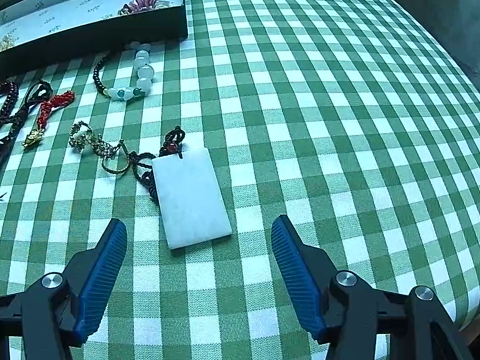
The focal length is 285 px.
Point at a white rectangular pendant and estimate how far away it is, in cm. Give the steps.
Position in the image: (192, 197)
Opposite edges: (181, 157), (201, 243)
Span in the image = √((201 - 181)² + (243 - 157)²) = 88 px
Physical span ≈ 5.0 cm
Depth = focal length · physical span / span in the image = 285 · 5.0 / 88 = 16.2 cm
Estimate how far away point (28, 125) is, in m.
0.213
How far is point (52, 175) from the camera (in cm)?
18.0
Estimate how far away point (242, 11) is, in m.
0.290
